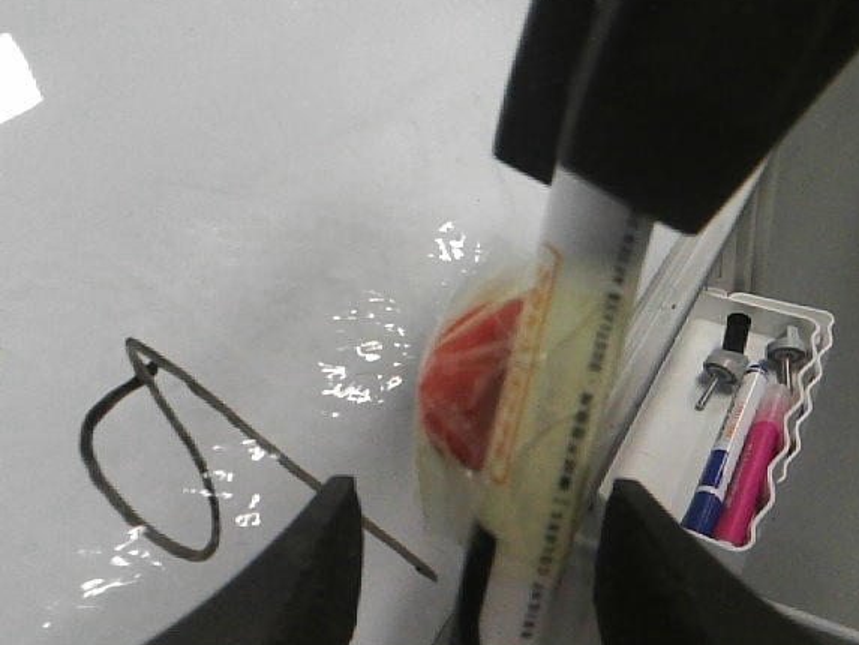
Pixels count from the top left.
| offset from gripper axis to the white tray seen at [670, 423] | right by 12.7 cm, down by 15.7 cm |
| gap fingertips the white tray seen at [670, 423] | 37.9 cm |
